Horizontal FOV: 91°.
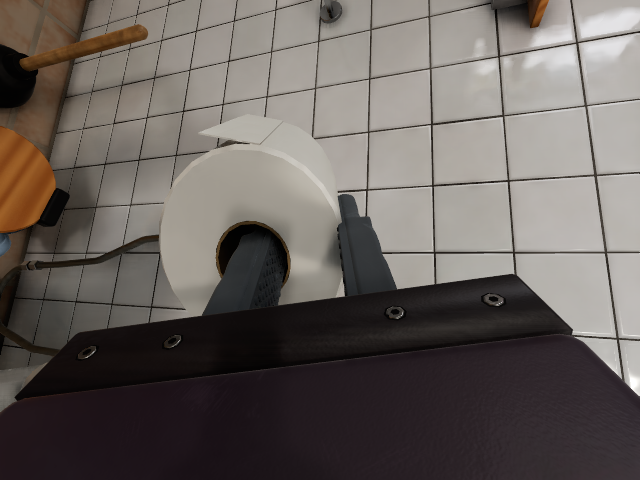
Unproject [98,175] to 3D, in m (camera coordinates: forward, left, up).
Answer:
(0.713, 0.502, 0.146)

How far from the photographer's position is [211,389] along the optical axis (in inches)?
2.24

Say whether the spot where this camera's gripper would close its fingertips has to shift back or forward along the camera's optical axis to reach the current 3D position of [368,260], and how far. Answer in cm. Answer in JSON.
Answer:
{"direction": "back", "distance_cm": 7.6}

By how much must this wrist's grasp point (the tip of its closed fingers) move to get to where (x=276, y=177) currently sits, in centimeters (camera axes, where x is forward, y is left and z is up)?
(-5.3, 1.3, 1.4)

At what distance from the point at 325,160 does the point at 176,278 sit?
109 millimetres

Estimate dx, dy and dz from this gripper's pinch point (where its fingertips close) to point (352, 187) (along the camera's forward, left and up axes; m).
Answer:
(0.329, -0.058, 0.073)

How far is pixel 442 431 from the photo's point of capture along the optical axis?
0.04 meters

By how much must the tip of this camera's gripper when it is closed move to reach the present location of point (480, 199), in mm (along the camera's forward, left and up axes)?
(263, -234, 45)

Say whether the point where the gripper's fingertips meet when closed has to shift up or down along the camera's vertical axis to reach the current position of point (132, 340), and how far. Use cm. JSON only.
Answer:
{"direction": "down", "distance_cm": 3.6}

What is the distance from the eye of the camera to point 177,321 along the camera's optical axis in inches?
3.08

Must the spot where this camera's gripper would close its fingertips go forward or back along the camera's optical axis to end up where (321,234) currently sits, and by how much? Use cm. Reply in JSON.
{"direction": "back", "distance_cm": 4.1}

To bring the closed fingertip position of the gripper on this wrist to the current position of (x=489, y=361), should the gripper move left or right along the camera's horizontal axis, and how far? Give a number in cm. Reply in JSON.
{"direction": "right", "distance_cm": 3.3}

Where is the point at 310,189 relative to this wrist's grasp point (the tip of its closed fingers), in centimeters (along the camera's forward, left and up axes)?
(-5.0, -0.1, 0.9)

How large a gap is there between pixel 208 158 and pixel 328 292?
8.3cm

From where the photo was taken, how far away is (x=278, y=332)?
0.07m

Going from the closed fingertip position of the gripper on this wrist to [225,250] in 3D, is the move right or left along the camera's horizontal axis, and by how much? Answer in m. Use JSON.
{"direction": "left", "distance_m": 0.043}

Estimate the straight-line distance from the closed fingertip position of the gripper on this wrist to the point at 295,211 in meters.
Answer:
0.05

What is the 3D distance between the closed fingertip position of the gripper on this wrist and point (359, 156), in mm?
366

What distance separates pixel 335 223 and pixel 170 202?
0.07 meters

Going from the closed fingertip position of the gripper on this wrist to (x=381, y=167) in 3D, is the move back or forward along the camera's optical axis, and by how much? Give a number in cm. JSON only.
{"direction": "forward", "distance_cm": 32.1}
